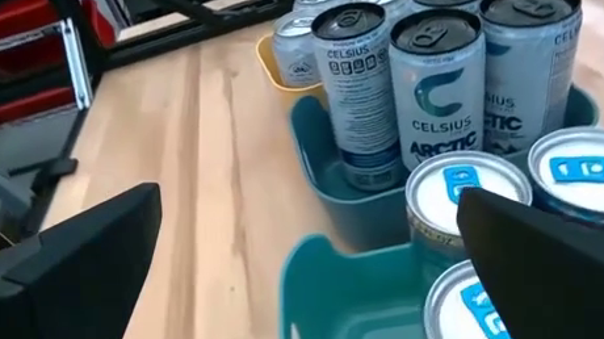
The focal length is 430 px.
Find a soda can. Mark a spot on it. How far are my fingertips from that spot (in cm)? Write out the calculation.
Where the fingertips would meet: pixel (311, 197), depth ≈ 10.9 cm
Soda can: pixel (436, 49), depth ≈ 25.0 cm
Ahead = object depth − fingertip depth = 25.0 − 10.9 = 14.1 cm
Right of the fingertips ≈ 8.7 cm
Down from the fingertips ≈ -6.3 cm
Straight-line distance = √(ahead² + right² + down²) = √(14.1² + 8.7² + (-6.3)²) = 17.7 cm
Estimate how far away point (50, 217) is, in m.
0.478
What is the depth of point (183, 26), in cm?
78.1
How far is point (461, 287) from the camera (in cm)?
16.1
